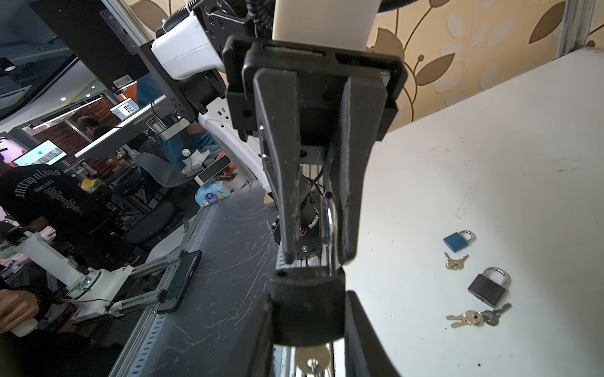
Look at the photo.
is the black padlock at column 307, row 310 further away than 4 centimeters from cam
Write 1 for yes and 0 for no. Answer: 1
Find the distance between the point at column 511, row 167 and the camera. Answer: ~39.8 centimeters
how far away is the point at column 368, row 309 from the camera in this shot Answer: ~34.9 centimeters
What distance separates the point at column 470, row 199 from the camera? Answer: ~39.5 centimeters
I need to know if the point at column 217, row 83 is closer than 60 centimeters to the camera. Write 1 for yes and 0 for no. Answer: 1
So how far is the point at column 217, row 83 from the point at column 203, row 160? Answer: ~103.0 centimeters
